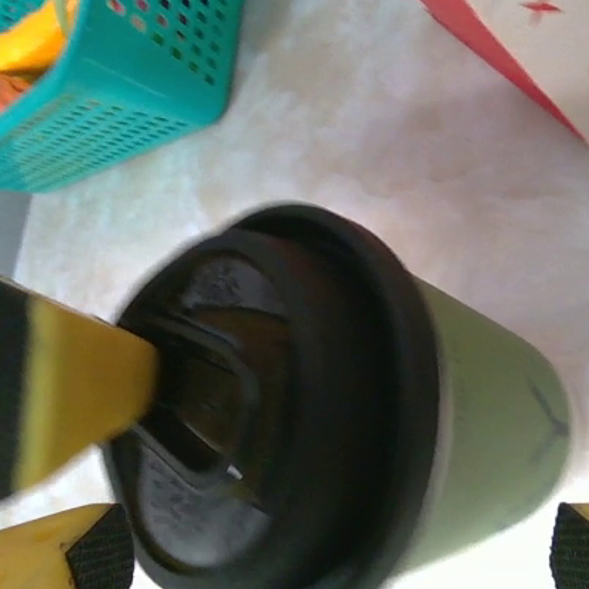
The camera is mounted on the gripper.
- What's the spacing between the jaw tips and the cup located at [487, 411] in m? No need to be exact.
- approximately 0.05 m
